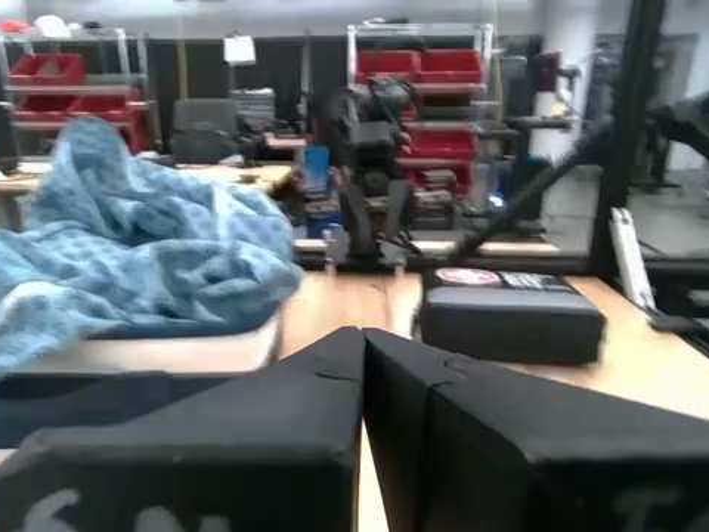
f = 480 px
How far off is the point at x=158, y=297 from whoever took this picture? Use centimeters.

28 centimeters

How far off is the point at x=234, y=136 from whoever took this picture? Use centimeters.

256 centimeters

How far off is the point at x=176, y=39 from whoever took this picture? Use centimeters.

409 centimeters

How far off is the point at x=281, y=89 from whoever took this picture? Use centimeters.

399 centimeters

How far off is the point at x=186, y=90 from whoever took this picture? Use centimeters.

410 centimeters

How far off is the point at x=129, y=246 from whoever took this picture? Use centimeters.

40 centimeters

